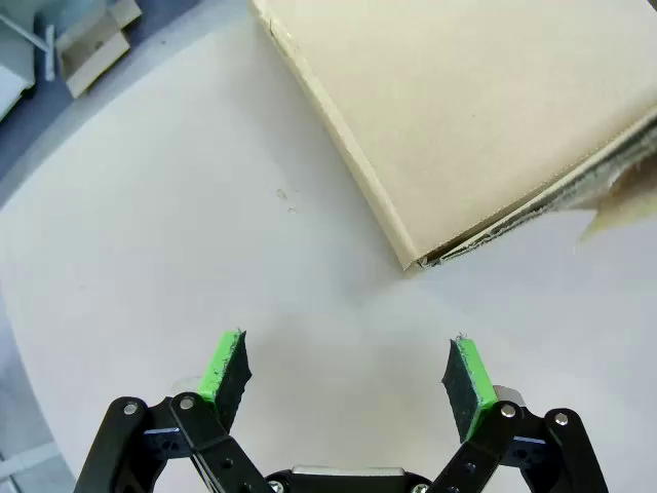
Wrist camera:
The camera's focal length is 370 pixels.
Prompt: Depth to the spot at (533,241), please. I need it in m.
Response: 0.227 meters

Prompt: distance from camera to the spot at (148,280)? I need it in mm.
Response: 260 millimeters

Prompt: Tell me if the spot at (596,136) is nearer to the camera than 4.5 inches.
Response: no

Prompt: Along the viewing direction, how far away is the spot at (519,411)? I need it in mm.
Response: 91 millimeters

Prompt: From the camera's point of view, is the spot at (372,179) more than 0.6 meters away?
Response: no

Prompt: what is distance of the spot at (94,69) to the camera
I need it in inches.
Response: 49.4 inches

